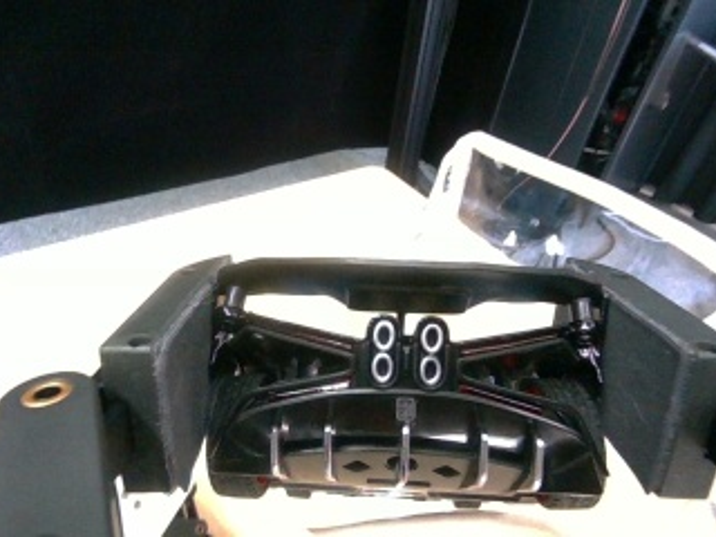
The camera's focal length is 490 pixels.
Q1. What distance is the surface at (589, 294) from the camera at? (in mm)
A1. 90 mm

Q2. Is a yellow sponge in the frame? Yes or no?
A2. no

Q3. black toy car visible? Yes or no?
A3. yes

